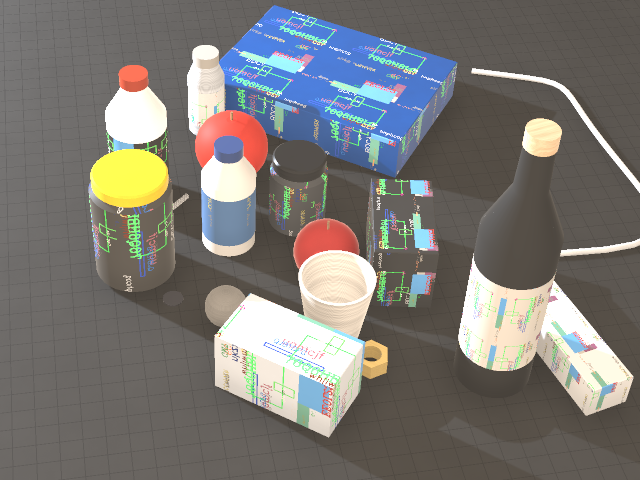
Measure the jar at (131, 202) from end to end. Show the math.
Actual size ≈ 14.8 cm
Edge pixels: (127, 149), (138, 291)
Apparent size = √((138 - 127)² + (291 - 149)²) = 142 px
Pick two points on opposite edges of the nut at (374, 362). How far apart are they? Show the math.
Actual size ≈ 3.5 cm
Edge pixels: (373, 377), (377, 343)
Apparent size = √((377 - 373)² + (377 - 343)²) = 34 px
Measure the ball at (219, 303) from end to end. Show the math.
Actual size ≈ 4.0 cm
Edge pixels: (208, 318), (234, 287)
Apparent size = √((234 - 208)² + (318 - 287)²) = 40 px
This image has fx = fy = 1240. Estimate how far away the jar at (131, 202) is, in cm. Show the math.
Depth = focal length · actual size / apparent size = 1240 · 14.8 / 142 = 129.2 cm
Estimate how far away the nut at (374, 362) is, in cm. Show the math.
Depth = focal length · actual size / apparent size = 1240 · 3.5 / 34 = 127.6 cm
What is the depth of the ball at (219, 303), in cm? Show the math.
Depth = focal length · actual size / apparent size = 1240 · 4.0 / 40 = 124.0 cm
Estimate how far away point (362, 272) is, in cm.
123.3
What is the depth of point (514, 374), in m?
1.19
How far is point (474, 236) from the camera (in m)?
1.37
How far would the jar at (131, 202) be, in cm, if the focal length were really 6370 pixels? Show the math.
Depth = focal length · actual size / apparent size = 6370 · 14.8 / 142 = 663.9 cm
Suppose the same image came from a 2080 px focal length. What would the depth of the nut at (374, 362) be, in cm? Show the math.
Depth = focal length · actual size / apparent size = 2080 · 3.5 / 34 = 214.1 cm
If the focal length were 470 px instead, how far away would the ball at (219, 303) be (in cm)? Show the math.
Depth = focal length · actual size / apparent size = 470 · 4.0 / 40 = 47.0 cm
